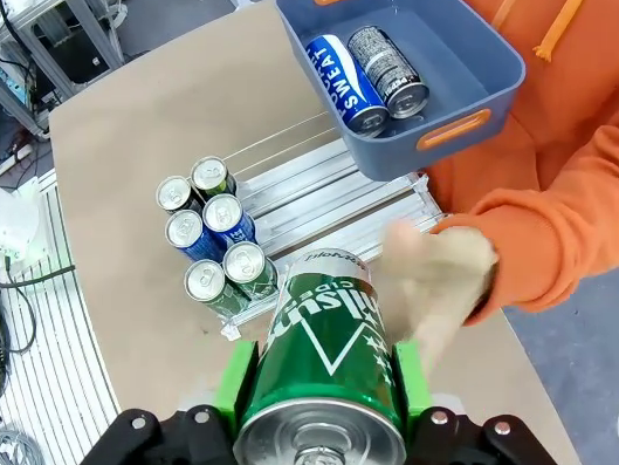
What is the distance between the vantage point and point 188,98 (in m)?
0.780

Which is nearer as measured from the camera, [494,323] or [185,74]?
[494,323]

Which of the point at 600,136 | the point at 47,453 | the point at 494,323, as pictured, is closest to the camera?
the point at 600,136

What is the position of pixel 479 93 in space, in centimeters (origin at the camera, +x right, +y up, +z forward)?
(19.5, 16.3, 44.2)

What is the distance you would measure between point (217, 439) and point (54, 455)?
88.7 cm

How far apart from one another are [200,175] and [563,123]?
47.5 centimetres

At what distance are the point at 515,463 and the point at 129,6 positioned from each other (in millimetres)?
2868

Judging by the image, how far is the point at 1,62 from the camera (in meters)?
1.545

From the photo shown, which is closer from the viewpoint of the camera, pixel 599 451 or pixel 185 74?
pixel 185 74

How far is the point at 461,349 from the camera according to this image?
57.1 centimetres

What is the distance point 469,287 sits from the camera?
29.5 cm

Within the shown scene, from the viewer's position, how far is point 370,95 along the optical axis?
1.360ft

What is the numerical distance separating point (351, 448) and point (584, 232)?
1.004ft

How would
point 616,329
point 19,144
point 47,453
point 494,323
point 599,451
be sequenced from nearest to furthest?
point 494,323, point 47,453, point 599,451, point 616,329, point 19,144

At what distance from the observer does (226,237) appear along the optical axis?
0.533 meters

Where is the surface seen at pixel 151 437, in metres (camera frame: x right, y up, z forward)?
(-0.040, -0.051, 0.093)

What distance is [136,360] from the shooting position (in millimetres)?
612

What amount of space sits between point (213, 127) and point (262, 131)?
3.78 inches

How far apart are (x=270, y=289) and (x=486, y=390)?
0.346m

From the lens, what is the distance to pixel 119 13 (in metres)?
2.107

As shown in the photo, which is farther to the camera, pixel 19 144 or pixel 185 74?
pixel 19 144

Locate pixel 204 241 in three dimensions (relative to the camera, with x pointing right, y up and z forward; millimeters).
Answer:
(-136, -12, 533)

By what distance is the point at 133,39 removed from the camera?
2096 millimetres
